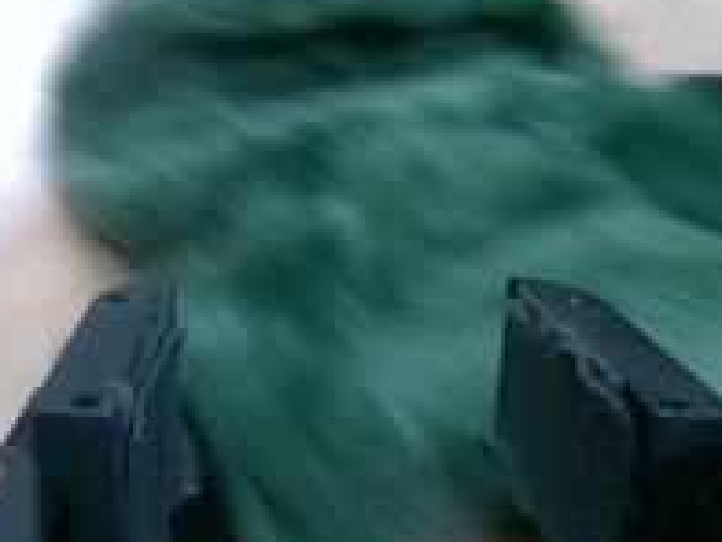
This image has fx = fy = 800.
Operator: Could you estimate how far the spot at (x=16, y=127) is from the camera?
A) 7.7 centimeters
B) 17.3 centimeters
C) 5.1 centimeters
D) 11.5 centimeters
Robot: B
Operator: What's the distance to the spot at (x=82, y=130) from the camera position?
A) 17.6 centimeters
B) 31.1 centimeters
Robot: A
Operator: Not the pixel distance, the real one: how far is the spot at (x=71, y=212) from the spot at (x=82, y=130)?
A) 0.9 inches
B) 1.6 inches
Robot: A
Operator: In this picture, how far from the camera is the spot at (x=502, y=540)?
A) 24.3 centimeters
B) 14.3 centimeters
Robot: B
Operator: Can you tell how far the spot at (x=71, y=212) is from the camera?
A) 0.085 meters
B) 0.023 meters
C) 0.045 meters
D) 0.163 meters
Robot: D
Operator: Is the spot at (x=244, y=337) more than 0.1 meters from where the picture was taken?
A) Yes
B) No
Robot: A
